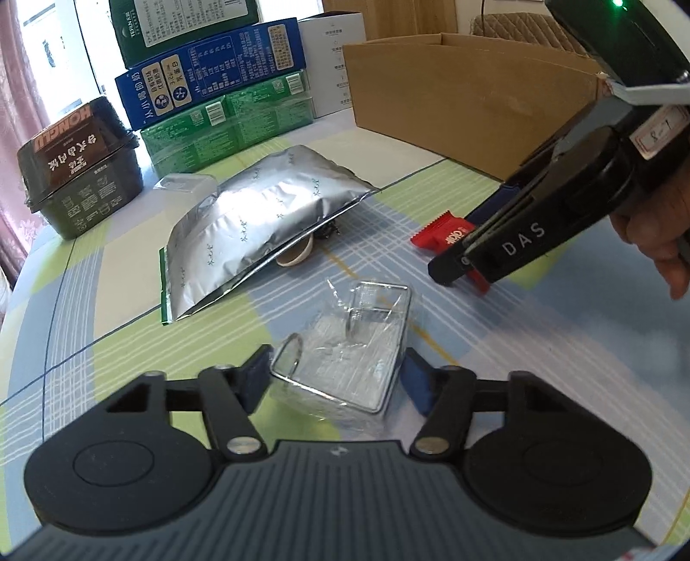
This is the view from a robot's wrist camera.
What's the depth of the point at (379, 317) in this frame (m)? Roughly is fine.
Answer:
0.15m
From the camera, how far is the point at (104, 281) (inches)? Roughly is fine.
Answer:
11in
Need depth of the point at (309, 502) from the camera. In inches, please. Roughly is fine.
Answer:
2in
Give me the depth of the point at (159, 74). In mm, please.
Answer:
321mm
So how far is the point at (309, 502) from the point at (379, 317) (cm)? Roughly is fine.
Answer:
11cm
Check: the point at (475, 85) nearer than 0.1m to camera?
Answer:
No
